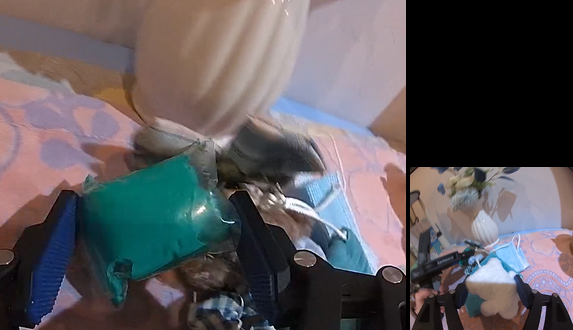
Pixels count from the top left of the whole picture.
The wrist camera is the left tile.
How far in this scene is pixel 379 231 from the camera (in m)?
0.245

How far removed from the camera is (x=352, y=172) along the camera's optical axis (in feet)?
0.902

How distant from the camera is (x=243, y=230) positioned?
0.101 m

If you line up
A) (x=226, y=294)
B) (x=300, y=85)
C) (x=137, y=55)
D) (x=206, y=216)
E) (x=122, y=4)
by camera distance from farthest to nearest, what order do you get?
1. (x=300, y=85)
2. (x=122, y=4)
3. (x=137, y=55)
4. (x=226, y=294)
5. (x=206, y=216)

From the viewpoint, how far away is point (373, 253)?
223 mm

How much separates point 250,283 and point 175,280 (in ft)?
0.164

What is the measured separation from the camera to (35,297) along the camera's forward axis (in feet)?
0.213

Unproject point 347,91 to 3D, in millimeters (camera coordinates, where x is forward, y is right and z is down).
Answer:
(341, 176, -80)

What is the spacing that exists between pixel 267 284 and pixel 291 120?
0.231 meters

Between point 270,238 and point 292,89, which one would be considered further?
point 292,89

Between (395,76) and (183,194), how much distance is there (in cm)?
36.3

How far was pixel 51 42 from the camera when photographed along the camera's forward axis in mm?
199

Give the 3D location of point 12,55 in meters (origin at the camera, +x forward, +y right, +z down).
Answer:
(0.169, -0.125, -0.070)

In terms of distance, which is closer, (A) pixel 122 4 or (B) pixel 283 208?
(B) pixel 283 208

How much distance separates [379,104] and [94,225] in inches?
15.70

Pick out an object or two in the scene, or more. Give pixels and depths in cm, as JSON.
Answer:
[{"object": "teal plastic-wrapped soft pack", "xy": [155, 224], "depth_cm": 10.2}]

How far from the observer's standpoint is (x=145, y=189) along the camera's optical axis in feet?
0.355

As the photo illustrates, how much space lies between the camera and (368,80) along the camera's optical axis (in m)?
0.335
